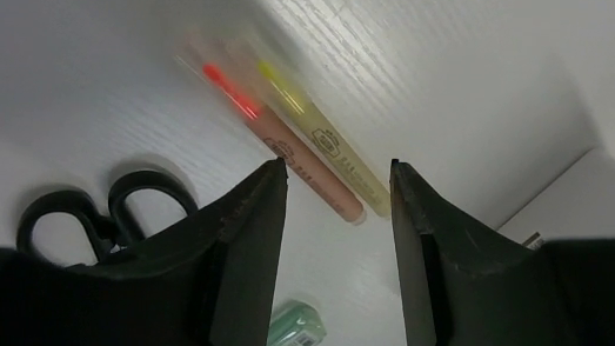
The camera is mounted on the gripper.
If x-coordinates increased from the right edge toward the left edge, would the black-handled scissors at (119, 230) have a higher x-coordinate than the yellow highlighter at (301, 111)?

yes

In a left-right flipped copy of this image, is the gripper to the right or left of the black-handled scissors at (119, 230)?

left

